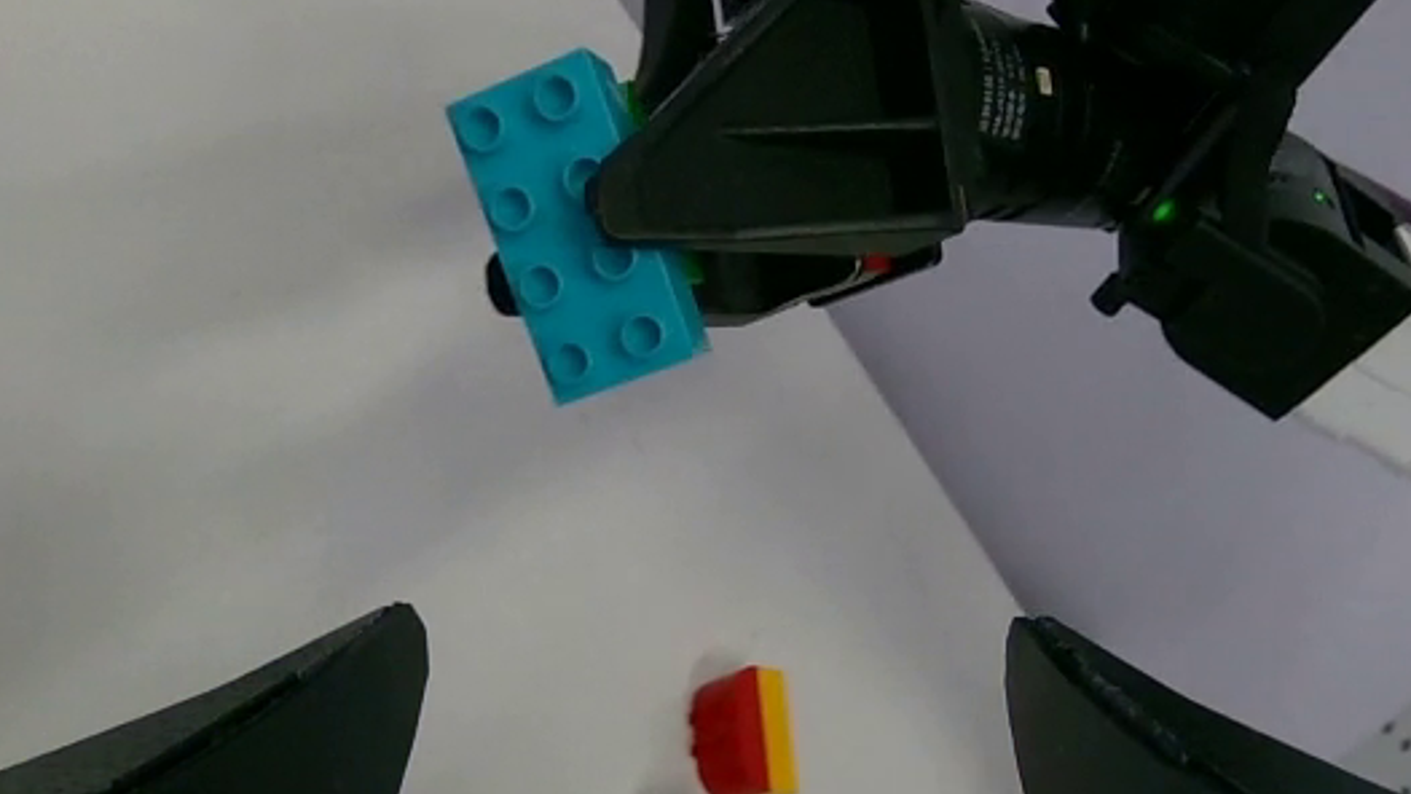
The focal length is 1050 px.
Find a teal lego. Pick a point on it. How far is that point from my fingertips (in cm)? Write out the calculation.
Where the fingertips would meet: pixel (710, 630), depth ≈ 14.9 cm
Teal lego: pixel (610, 312), depth ≈ 19.9 cm
Forward = object depth − fingertip depth = 19.9 − 14.9 = 5.0 cm
Right of the fingertips ≈ -2.1 cm
Down from the fingertips ≈ -5.4 cm
Total distance = √(forward² + right² + down²) = √(5.0² + (-2.1)² + (-5.4)²) = 7.7 cm
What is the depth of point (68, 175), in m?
0.393
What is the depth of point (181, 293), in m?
0.408
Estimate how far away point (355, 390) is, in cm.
45.1
